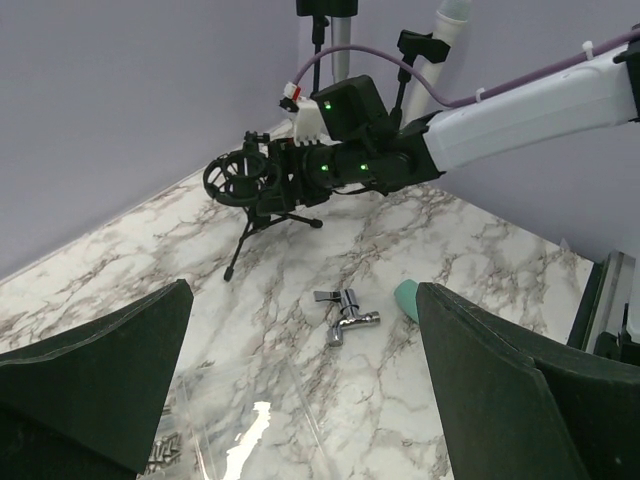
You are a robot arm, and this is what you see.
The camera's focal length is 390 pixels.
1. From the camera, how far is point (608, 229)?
Relative to the camera, point (608, 229) sits at a depth of 69.6 centimeters.
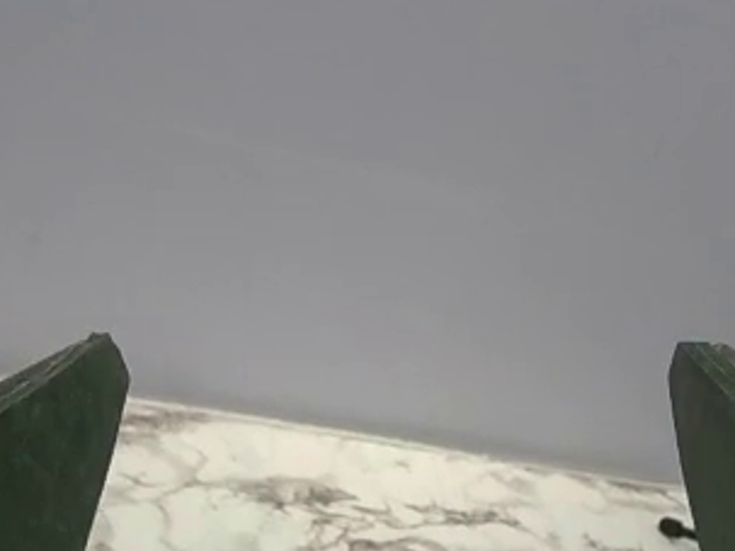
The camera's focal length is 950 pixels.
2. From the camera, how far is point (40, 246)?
Relative to the camera, point (40, 246) sits at a depth of 72.3 centimeters.
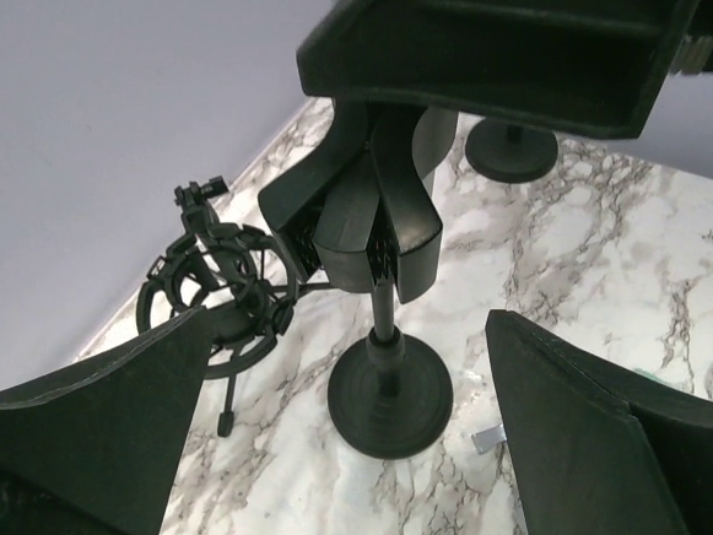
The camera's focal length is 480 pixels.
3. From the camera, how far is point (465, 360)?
Relative to the camera, point (465, 360) sits at a depth of 44.2 centimeters.
